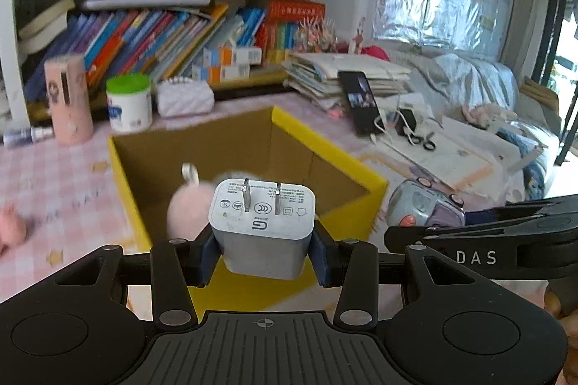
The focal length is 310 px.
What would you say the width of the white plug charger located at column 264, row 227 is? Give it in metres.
The white plug charger located at column 264, row 227: about 0.039 metres.

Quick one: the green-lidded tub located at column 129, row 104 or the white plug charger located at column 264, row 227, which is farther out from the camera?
Looks like the green-lidded tub.

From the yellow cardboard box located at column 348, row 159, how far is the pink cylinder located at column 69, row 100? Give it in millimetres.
About 483 millimetres, straight-line.

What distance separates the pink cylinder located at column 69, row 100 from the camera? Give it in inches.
Close to 18.7 inches.

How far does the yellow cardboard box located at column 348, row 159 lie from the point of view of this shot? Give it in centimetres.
Somewhere near 34.4 centimetres.

